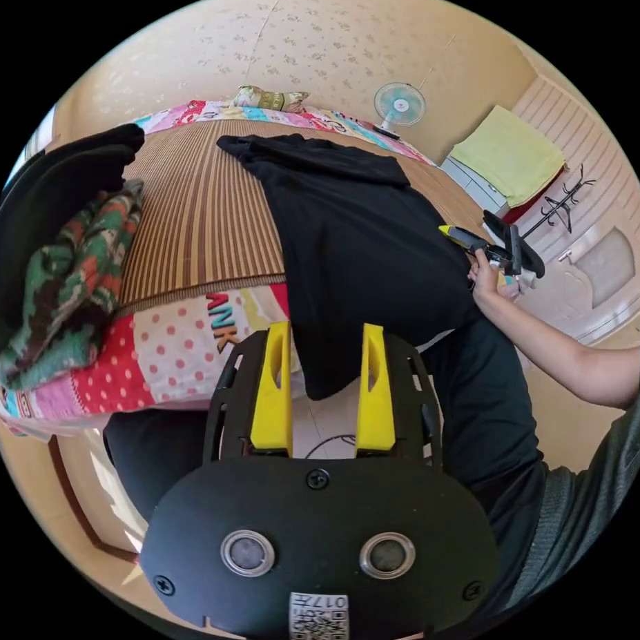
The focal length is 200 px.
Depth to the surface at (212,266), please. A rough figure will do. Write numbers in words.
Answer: twenty-three centimetres
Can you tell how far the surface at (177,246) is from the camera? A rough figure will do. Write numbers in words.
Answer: twenty-three centimetres
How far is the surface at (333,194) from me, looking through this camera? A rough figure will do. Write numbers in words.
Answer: thirty-seven centimetres
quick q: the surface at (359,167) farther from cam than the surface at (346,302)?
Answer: yes
